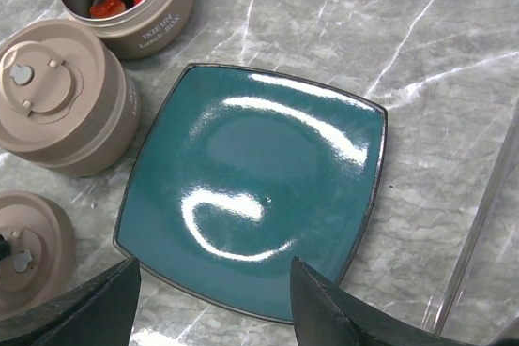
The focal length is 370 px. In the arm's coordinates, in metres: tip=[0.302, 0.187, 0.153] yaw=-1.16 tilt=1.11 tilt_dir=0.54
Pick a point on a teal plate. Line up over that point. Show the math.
Teal plate: pixel (256, 177)
Going straight down, the gripper lands at: (261, 283)
Gap right in the image ≈ -0.003 m
Gap up in the image ≈ 0.082 m
Image right, in the arm's axes = (cos(yaw), sin(yaw)) = (cos(-1.16), sin(-1.16)) = (0.399, -0.917)
Image up, in the arm's axes = (-sin(yaw), cos(yaw)) = (0.917, 0.399)
Move = gap right × image right + gap up × image up = -0.003 × (0.399, -0.917) + 0.082 × (0.917, 0.399) = (0.074, 0.035) m
Target = tip + move = (0.302, 0.187) + (0.074, 0.035) = (0.376, 0.222) m
Length of the move = √(0.074² + 0.035²) = 0.082 m
Lined up before the move (within 0.02 m)? 0.082 ≥ 0.02, so no
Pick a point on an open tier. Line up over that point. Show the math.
Open tier: pixel (130, 18)
Going straight down, the gripper lands at: (261, 283)
Gap right in the image ≈ -0.097 m
Gap up in the image ≈ 0.213 m
Image right, in the arm's axes = (cos(yaw), sin(yaw)) = (cos(-1.16), sin(-1.16)) = (0.399, -0.917)
Image up, in the arm's axes = (-sin(yaw), cos(yaw)) = (0.917, 0.399)
Move = gap right × image right + gap up × image up = -0.097 × (0.399, -0.917) + 0.213 × (0.917, 0.399) = (0.157, 0.174) m
Target = tip + move = (0.302, 0.187) + (0.157, 0.174) = (0.459, 0.361) m
Length of the move = √(0.157² + 0.174²) = 0.234 m
Lined up before the move (within 0.02 m)? 0.234 ≥ 0.02, so no
